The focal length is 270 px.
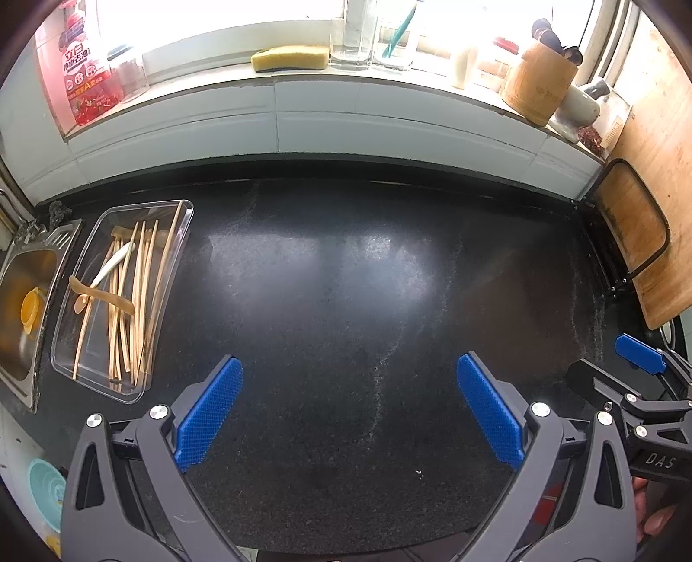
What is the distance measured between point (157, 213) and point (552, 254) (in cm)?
67.7

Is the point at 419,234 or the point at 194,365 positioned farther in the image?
the point at 419,234

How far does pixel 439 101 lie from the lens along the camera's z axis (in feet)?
0.978

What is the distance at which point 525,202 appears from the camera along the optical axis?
443mm

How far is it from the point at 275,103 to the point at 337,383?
1.202 ft

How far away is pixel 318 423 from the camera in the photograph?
0.798 ft

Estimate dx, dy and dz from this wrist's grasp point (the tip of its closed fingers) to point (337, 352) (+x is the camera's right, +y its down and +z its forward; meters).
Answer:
(-0.010, 0.043, 0.151)

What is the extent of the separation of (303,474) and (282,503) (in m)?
0.044

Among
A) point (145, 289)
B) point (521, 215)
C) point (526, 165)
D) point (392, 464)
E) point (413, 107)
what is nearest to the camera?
point (392, 464)

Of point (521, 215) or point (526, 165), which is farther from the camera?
point (521, 215)

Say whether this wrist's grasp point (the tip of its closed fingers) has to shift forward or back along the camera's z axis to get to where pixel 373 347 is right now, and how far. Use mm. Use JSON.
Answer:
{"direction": "forward", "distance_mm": 157}

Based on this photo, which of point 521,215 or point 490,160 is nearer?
point 490,160

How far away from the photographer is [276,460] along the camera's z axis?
219 millimetres

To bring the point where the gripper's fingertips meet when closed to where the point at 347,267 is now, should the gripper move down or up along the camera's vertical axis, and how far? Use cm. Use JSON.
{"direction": "up", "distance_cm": 5.1}

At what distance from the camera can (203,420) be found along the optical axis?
7.5cm

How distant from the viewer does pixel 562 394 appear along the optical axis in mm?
268

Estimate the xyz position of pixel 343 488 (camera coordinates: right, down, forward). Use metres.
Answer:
(-0.003, 0.211, 0.210)

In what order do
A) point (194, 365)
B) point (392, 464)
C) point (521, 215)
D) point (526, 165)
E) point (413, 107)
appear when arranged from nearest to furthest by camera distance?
point (392, 464) < point (194, 365) < point (413, 107) < point (526, 165) < point (521, 215)

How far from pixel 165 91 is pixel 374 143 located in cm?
34.5

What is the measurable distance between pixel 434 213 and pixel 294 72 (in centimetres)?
29.5

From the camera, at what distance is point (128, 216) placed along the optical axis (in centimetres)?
30.8

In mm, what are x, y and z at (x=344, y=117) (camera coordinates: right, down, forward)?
(-4, -233, 328)

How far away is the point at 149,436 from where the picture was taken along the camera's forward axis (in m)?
0.053

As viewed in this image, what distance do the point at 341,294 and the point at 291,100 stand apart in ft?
0.893

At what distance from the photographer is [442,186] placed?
424 mm

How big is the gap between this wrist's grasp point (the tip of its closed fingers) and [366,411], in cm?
16.0

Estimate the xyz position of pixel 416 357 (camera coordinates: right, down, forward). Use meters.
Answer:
(0.078, 0.087, 0.285)
